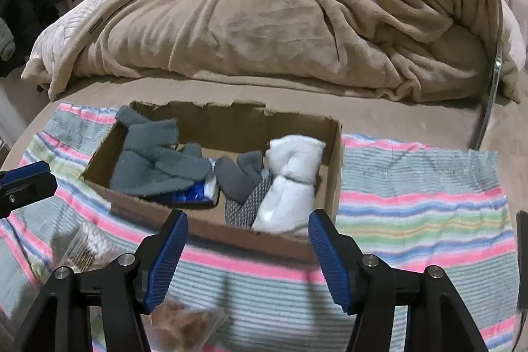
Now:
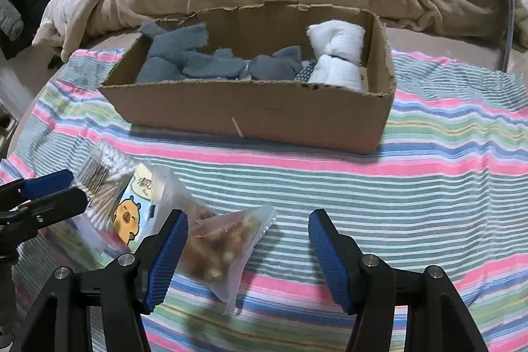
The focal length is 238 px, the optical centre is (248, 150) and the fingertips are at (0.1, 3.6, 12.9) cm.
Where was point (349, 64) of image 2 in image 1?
[302, 187]
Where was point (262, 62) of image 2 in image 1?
[225, 168]
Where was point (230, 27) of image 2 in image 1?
[201, 121]
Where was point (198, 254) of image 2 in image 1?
[170, 333]
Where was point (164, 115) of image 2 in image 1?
[139, 212]
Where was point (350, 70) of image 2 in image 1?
[302, 193]
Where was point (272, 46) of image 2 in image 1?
[239, 140]
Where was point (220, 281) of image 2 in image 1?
out of view
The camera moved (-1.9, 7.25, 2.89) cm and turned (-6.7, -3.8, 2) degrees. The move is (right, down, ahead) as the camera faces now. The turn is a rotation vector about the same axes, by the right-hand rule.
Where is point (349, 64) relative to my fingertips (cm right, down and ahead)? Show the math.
In image 1: (302, 187)
Lens distortion: too large to triangulate
Estimated depth ≈ 16.3 cm
Right of the camera ≈ 7.8 cm
Down from the camera ≈ -6.6 cm
Offset = (right, down, depth) - fingertips = (7.8, -6.6, 16.3) - (0.1, 3.6, 12.9) = (7.7, -10.2, 3.4) cm
Between the fingers? no
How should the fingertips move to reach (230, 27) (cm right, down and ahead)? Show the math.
In image 1: (201, 121)
Lens distortion: too large to triangulate
Estimated depth ≈ 23.9 cm
Right of the camera ≈ -2.0 cm
Down from the camera ≈ -13.6 cm
Offset = (right, down, depth) - fingertips = (-2.0, -13.6, 23.9) - (0.1, 3.6, 12.9) = (-2.1, -17.2, 11.0) cm
Between the fingers? no
